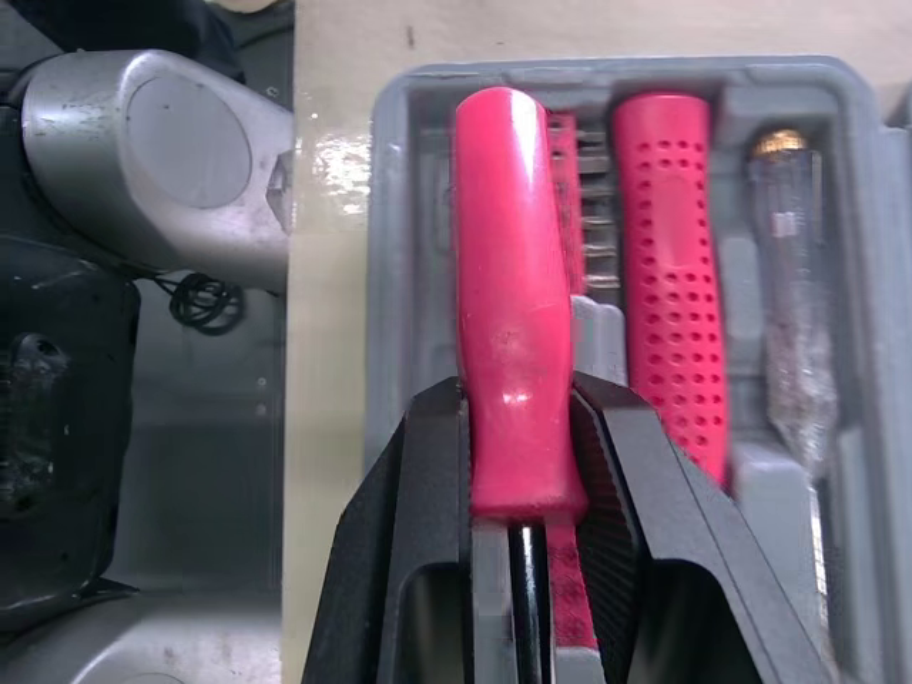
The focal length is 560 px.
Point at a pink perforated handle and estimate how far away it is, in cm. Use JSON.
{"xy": [676, 348], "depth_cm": 13.0}
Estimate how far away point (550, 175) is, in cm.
10.7
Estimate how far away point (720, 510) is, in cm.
6.3
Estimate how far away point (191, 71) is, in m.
0.247
